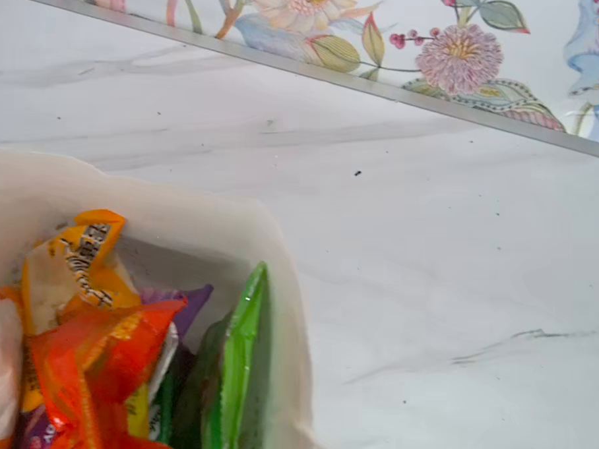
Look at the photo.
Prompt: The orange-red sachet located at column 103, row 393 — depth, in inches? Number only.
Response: 6.2

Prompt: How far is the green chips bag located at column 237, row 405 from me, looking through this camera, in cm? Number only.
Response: 18.4

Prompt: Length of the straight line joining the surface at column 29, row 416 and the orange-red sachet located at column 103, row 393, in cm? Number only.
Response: 7.6

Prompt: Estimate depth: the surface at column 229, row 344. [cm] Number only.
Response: 19.0

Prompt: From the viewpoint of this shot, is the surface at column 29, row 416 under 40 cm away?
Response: yes

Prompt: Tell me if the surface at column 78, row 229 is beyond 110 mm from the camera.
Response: yes

